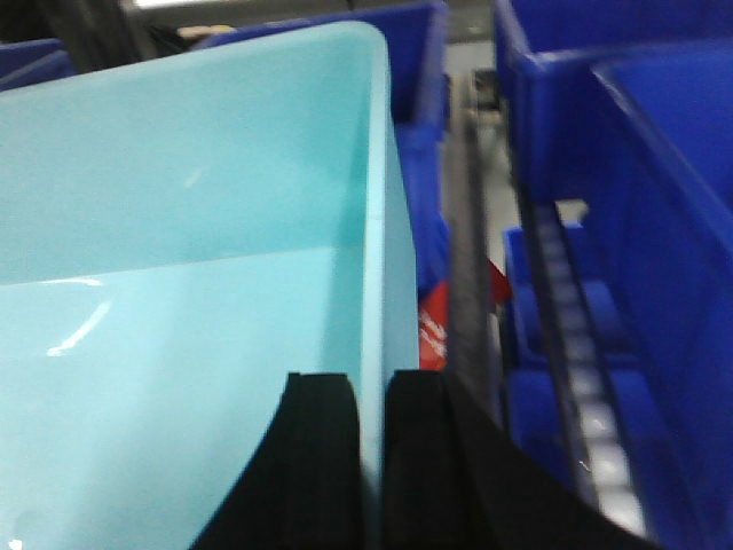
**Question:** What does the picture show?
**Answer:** A close-up from a gripper camera shows the rim of a light teal plastic container, with blurry dark blue containers, metal rails and something red behind it.

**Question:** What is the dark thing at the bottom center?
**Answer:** It looks like the black fingers of the robot's gripper.

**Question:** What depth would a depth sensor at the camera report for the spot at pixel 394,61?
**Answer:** approx. 96.0 cm

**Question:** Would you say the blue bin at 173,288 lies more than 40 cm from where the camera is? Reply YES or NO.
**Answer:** NO

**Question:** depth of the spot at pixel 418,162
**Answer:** approx. 47.2 cm

